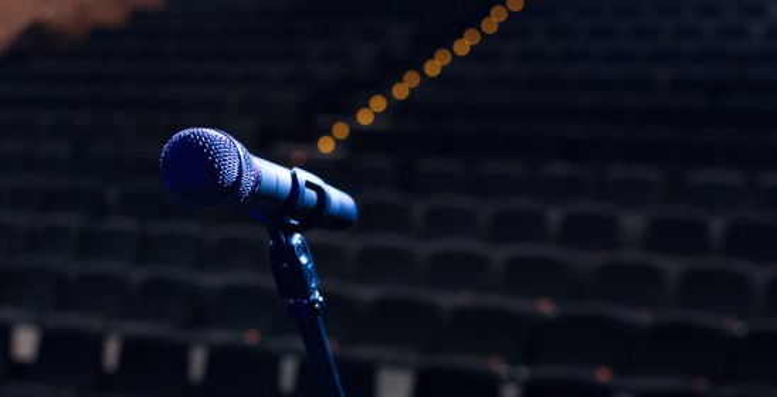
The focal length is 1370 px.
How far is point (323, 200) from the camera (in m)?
0.95
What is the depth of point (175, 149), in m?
0.87
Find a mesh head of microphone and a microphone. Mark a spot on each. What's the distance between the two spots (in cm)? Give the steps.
Mesh head of microphone: at (207, 169), depth: about 85.4 cm
Microphone: at (248, 183), depth: about 85.7 cm
Difference across the image: about 2.7 cm
Depth difference = 85.7 - 85.4 = 0.3 cm
Total distance = sqrt(difference across the image^2 + depth difference^2) = sqrt(2.7^2 + 0.3^2) = 2.7 cm
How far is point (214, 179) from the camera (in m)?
0.85
